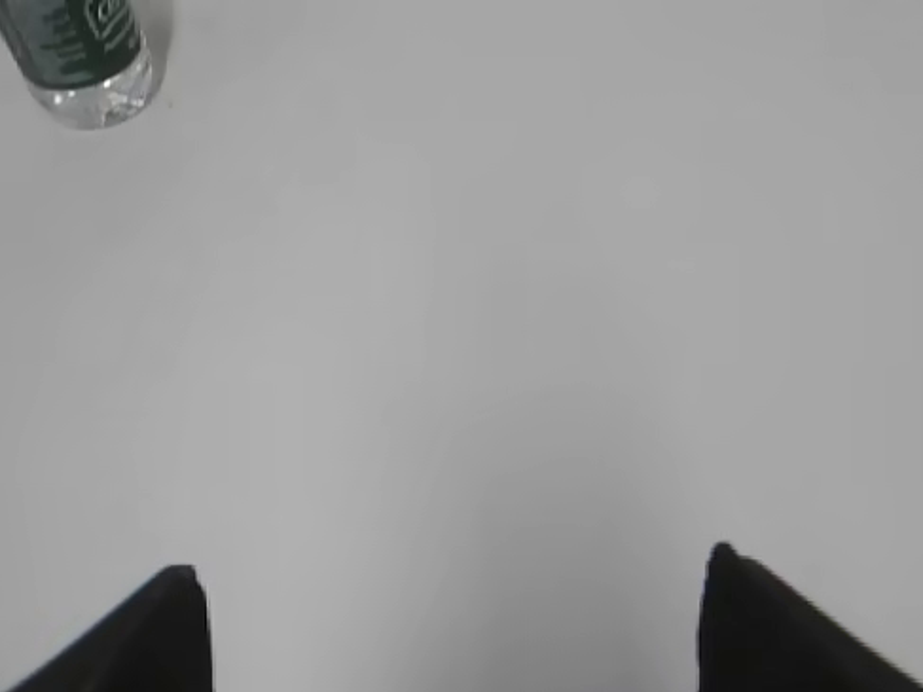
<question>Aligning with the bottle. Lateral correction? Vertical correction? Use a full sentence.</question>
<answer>Along its own axes, the gripper should go toward the bottle by 6.4 inches to the left and 1.9 inches up.</answer>
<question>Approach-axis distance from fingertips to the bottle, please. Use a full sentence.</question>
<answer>The bottle lies ahead of the gripper tips, along the gripper axis, by 14.2 inches.</answer>
